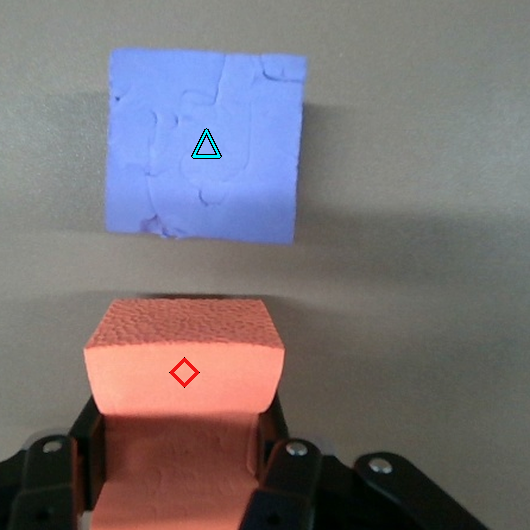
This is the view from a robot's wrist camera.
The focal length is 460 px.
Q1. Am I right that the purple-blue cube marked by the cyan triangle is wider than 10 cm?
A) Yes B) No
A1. B)

